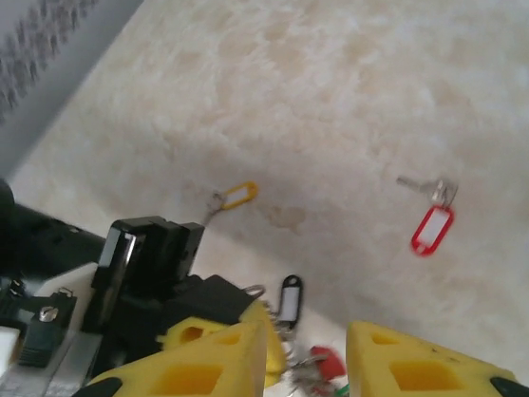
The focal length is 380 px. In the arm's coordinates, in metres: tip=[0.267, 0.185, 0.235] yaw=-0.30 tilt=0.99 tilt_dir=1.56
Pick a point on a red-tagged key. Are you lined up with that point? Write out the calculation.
Red-tagged key: pixel (432, 228)
Going straight down, the gripper lands at: (421, 371)
Gap right in the image ≈ 0.025 m
Gap up in the image ≈ 0.109 m
Image right, in the arm's axes = (cos(yaw), sin(yaw)) = (cos(-0.30), sin(-0.30)) = (0.955, -0.296)
Image up, in the arm's axes = (-sin(yaw), cos(yaw)) = (0.296, 0.955)
Move = gap right × image right + gap up × image up = 0.025 × (0.955, -0.296) + 0.109 × (0.296, 0.955) = (0.056, 0.097) m
New position = tip + move = (0.267, 0.185) + (0.056, 0.097) = (0.323, 0.282) m
Distance to move = √(0.056² + 0.097²) = 0.112 m
Lined up (within 0.02 m)? 0.112 ≥ 0.02, so no
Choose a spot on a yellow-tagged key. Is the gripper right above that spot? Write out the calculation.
Yellow-tagged key: pixel (235, 196)
Going straight down, the gripper lands at: (421, 371)
Gap right in the image ≈ -0.175 m
Gap up in the image ≈ 0.179 m
Image right, in the arm's axes = (cos(yaw), sin(yaw)) = (cos(-0.30), sin(-0.30)) = (0.955, -0.296)
Image up, in the arm's axes = (-sin(yaw), cos(yaw)) = (0.296, 0.955)
Move = gap right × image right + gap up × image up = -0.175 × (0.955, -0.296) + 0.179 × (0.296, 0.955) = (-0.114, 0.223) m
New position = tip + move = (0.267, 0.185) + (-0.114, 0.223) = (0.153, 0.408) m
Distance to move = √((-0.114)² + 0.223²) = 0.250 m
Lined up (within 0.02 m)? 0.250 ≥ 0.02, so no
